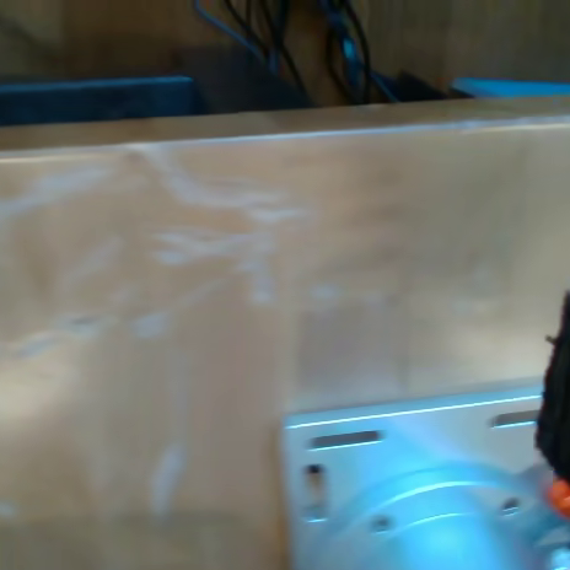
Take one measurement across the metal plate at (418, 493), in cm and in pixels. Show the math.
Actual size ≈ 12.0 cm
Edges: (287, 508), (546, 484)
Apparent size = √((546 - 287)² + (508 - 484)²) = 260 px
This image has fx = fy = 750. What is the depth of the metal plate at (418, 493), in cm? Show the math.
Distance from the camera = focal length × actual size / apparent size = 750 × 12.0 / 260 = 34.6 cm
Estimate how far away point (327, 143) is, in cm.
29.4
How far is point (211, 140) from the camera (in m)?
0.29
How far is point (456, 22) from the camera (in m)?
1.16
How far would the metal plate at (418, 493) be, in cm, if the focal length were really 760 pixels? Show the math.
Distance from the camera = focal length × actual size / apparent size = 760 × 12.0 / 260 = 35.1 cm
